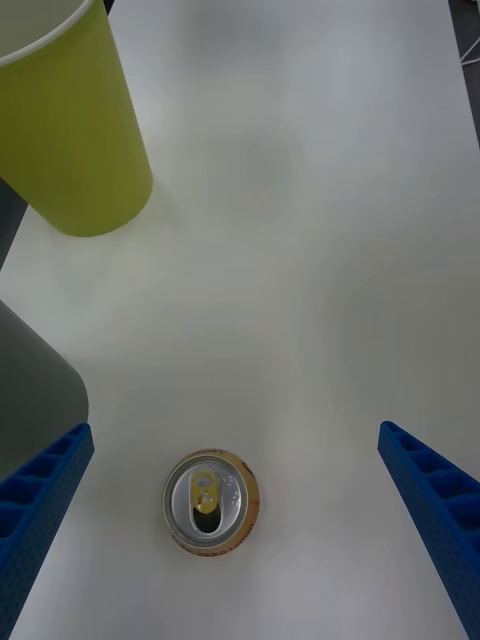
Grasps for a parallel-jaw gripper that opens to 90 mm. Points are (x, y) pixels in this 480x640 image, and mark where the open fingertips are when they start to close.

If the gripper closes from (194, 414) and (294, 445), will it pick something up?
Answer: No

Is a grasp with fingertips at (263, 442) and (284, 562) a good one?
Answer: No

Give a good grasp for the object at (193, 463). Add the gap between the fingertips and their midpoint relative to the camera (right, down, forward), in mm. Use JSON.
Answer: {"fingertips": [[207, 575], [222, 441]], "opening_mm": 84, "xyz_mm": [-16, 125, 269]}

